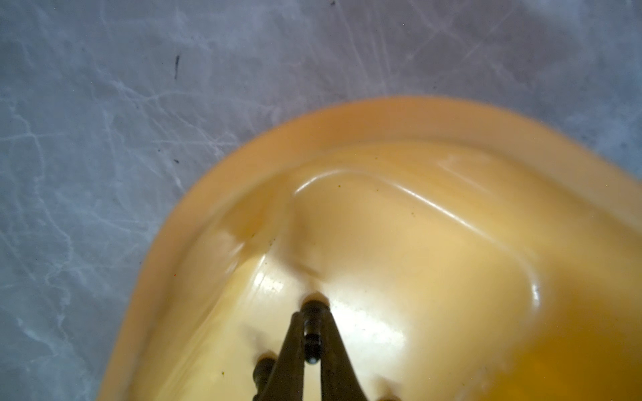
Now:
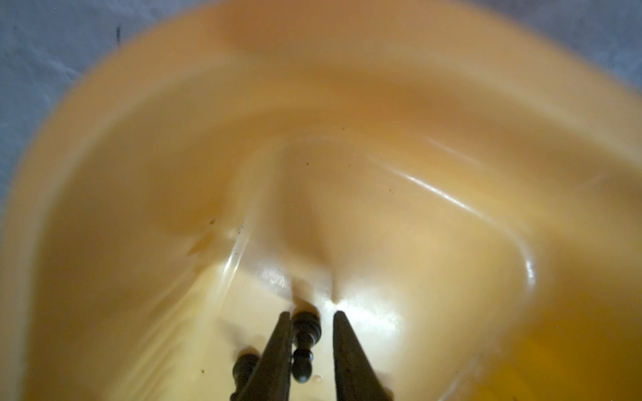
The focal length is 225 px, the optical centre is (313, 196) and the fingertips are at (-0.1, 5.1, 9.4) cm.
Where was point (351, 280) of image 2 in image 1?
[371, 292]
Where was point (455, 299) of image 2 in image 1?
[465, 316]
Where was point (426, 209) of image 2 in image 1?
[443, 232]
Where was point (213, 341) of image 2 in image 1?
[235, 344]
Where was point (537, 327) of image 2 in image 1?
[540, 346]
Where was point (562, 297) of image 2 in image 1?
[565, 319]
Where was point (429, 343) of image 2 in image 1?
[439, 356]
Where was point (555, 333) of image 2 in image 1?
[558, 353]
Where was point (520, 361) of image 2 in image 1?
[523, 377]
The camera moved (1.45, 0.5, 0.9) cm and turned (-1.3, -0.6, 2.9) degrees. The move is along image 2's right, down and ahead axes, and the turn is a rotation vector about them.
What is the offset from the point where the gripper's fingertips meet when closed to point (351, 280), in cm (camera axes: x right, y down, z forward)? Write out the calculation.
Same point in image 1: (371, 292)
Lens distortion: small
With the camera's turn undone = (371, 292) rotated by (1.3, 0.6, -2.9) degrees = (378, 283)
Disparity in x = 378 - 351 = 27 px
Pixels from centre = 378 - 313 = 65 px
Depth = (focal length * move right - pixels from centre * move ahead) / disparity = (225 * 1.45 - 65 * 0.9) / 27 = (326.25 - 58.5) / 27 = 267.75 / 27 = 9.9 cm
Right of the camera ~ 1.7 cm
Down from the camera ~ 3.5 cm
From the fingertips = (right, down, depth) - fingertips = (1.7, 3.5, 9.9) - (-0.1, 5.1, 9.4) = (1.8, -1.6, 0.5) cm
Between the fingers? maybe
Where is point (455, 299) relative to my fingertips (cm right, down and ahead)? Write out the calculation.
Same point in image 1: (465, 316)
Lens distortion: small
With the camera's turn undone = (465, 316) rotated by (1.3, 0.6, -2.9) degrees = (472, 303)
Disparity in x = 472 - 455 = 17 px
Pixels from centre = 472 - 313 = 159 px
Depth = (focal length * move right - pixels from centre * move ahead) / disparity = (225 * 1.45 - 159 * 0.9) / 17 = (326.25 - 143.1) / 17 = 183.15 / 17 = 10.8 cm
Right of the camera ~ 6.8 cm
Down from the camera ~ 4.6 cm
From the fingertips = (right, down, depth) - fingertips = (6.8, 4.6, 10.8) - (-0.1, 5.1, 9.4) = (6.9, -0.5, 1.4) cm
Between the fingers? no
